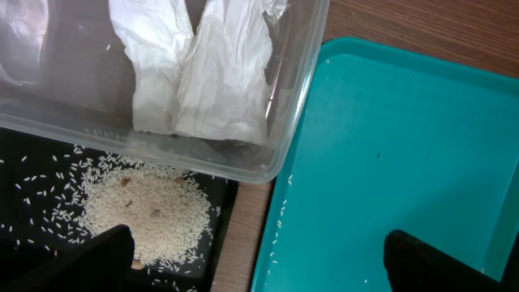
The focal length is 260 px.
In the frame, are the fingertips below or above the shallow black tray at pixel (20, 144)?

below

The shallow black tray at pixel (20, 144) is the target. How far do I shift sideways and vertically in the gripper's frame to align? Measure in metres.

0.254 m to the left, 0.048 m down

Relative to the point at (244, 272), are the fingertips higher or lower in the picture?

higher

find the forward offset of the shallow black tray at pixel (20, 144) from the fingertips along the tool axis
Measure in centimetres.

about 17.9 cm

